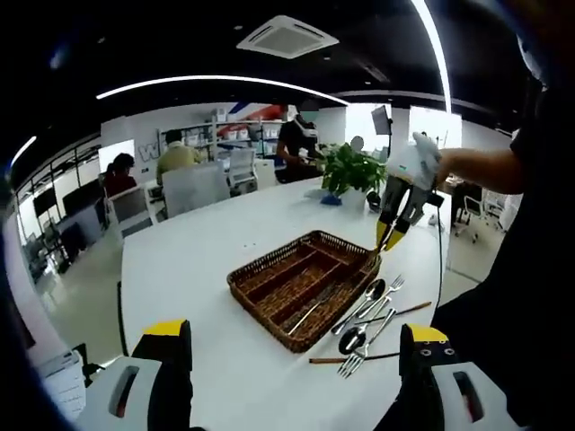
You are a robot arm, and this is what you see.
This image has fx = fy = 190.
measured depth of point (225,123) (centimetres): 455.0
measured depth of point (248,187) (centimetres): 324.9
measured depth of point (237,266) (centimetres): 55.7
measured depth of point (337,384) (centimetres): 24.8
measured depth of point (279,274) (centimetres): 45.8
measured depth of point (391,185) (centimetres): 28.9
line length point (337,384) to point (237,266) (centimetres): 43.2
